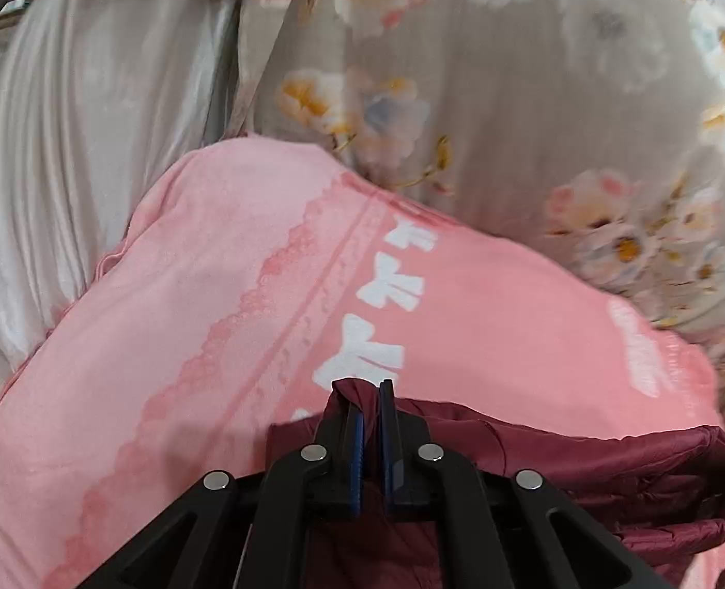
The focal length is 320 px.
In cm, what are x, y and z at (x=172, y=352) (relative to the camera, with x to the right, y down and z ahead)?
(-20.7, 6.0, 29.7)

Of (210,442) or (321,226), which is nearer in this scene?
(210,442)

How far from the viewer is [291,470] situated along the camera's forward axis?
0.065 metres

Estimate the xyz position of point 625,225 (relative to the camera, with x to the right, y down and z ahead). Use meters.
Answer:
(0.548, -0.153, 0.485)

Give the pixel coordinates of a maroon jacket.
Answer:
(604, 468)

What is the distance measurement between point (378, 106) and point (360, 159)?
0.385ft

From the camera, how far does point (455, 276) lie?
0.526 metres

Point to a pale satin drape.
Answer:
[72,153]

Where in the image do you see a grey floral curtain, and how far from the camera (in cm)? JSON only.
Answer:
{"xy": [527, 127], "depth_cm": 42.6}

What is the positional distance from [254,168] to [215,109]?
0.155 m

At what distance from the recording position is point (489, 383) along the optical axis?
384 mm

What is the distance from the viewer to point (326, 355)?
1.169 ft

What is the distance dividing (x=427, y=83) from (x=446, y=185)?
20.1cm

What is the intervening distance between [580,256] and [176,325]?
76.4 cm

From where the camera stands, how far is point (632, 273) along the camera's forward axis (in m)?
0.562

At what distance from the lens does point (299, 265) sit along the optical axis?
43.1 cm

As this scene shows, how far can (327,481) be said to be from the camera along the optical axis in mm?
66

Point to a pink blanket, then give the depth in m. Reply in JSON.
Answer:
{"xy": [216, 334], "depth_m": 0.333}

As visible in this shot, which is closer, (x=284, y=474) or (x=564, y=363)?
(x=284, y=474)

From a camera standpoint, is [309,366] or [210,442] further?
[309,366]

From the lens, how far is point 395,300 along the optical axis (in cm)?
45.7
